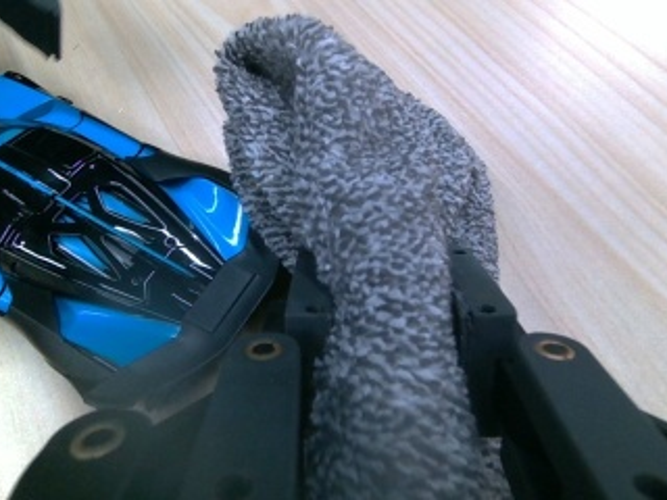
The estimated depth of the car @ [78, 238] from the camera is five inches.
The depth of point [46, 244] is five inches.
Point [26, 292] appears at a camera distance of five inches.
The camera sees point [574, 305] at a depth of five inches.
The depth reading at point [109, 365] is four inches.
